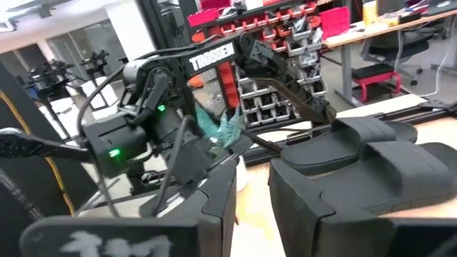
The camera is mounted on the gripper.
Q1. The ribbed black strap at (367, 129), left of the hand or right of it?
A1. Confirmed: right.

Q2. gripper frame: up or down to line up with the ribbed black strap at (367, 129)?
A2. It's down.

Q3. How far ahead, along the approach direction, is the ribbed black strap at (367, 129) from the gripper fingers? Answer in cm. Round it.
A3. About 26cm along the axis.

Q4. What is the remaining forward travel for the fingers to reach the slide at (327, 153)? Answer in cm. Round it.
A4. That'd be 27cm.

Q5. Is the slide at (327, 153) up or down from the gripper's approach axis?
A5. Move the gripper down.

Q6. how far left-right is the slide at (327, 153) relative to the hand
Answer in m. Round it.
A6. Something like 0.16m to the right.

